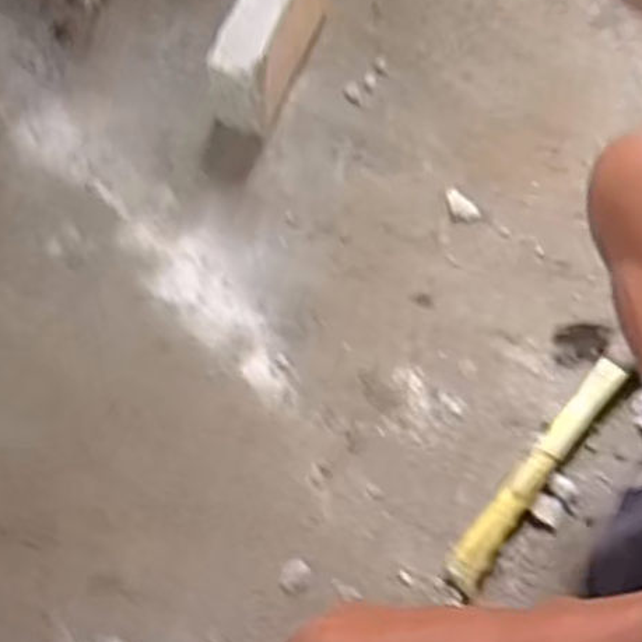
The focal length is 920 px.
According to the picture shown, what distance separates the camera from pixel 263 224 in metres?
0.873

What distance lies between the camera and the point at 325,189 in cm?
89.2

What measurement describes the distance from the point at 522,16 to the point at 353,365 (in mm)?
449

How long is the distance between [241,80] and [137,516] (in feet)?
1.322

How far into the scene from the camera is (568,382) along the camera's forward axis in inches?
31.52

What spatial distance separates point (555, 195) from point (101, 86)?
467 millimetres

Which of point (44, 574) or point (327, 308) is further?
point (327, 308)

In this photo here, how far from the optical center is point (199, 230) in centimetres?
87.1

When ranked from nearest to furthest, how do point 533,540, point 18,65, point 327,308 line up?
point 533,540 → point 327,308 → point 18,65

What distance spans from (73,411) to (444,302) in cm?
34.5

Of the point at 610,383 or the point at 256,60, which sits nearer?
the point at 610,383

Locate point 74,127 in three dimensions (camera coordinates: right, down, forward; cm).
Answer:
(-24.2, -19.0, 92.2)

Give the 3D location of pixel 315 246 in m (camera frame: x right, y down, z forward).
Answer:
(-0.005, -0.069, 0.864)

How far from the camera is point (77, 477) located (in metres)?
0.784

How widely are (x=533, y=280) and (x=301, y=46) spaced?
0.340 metres

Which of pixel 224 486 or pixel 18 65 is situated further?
pixel 18 65

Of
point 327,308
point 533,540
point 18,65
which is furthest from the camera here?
point 18,65

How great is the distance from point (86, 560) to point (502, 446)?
358 mm

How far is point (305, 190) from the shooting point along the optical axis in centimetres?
89.0

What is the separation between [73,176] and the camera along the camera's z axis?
89.6cm

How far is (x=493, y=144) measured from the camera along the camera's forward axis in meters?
0.914

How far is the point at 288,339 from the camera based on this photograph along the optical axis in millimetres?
821

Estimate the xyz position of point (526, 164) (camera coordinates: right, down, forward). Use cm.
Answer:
(20.3, -15.5, 90.3)
